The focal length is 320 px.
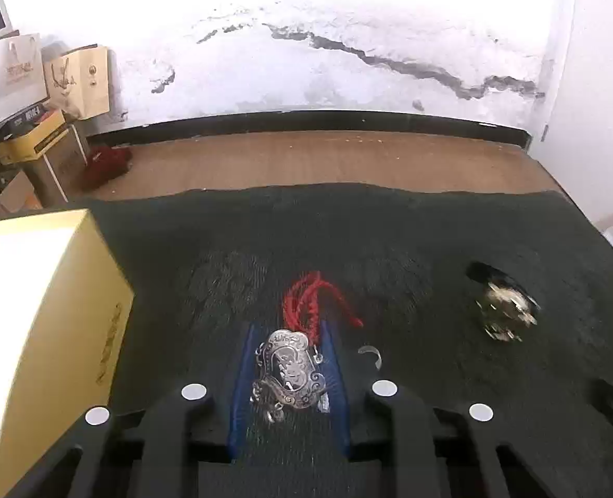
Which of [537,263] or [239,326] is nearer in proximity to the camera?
[239,326]

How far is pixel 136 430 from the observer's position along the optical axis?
63 mm

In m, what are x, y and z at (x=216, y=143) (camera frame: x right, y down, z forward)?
(-0.414, -0.496, 1.394)

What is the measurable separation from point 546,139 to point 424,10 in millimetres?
939

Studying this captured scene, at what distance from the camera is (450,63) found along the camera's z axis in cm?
123.5

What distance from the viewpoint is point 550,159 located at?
1.31 metres

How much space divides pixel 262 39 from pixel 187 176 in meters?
0.68

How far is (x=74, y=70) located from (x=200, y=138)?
2.385 ft

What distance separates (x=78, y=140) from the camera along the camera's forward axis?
110.3 centimetres

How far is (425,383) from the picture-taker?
0.22 m

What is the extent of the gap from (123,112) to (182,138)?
350mm

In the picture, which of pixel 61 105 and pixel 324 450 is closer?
pixel 324 450

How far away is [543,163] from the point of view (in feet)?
4.51

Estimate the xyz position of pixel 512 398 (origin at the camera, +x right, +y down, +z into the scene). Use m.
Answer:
(0.174, 0.123, 0.204)

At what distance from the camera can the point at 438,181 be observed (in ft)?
3.96

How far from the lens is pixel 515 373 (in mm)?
220

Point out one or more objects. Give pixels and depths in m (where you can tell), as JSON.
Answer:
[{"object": "silver engraved pendant", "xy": [290, 371], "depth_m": 0.117}, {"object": "wooden table", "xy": [335, 158], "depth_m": 1.297}, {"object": "black strap", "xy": [503, 305], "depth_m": 0.226}, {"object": "red cord", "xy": [312, 301]}]

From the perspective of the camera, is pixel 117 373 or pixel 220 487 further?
pixel 117 373
